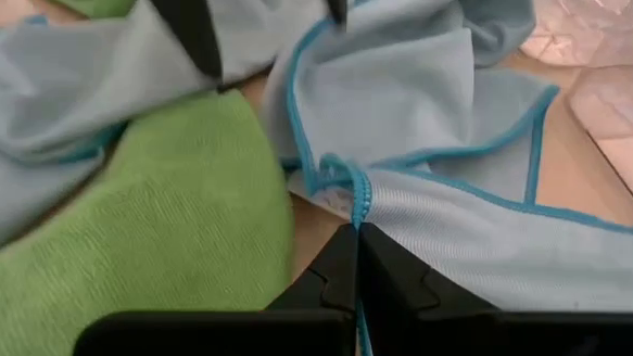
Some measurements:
[INFO] pixel (445, 290) camera distance: 2.5 inches
[INFO] pixel (316, 232) camera distance: 7.1 inches
[INFO] pixel (152, 125) camera distance: 7.4 inches
[INFO] pixel (577, 52) camera distance: 10.9 inches
[INFO] pixel (371, 251) camera distance: 3.3 inches
[INFO] pixel (192, 30) camera distance: 4.7 inches
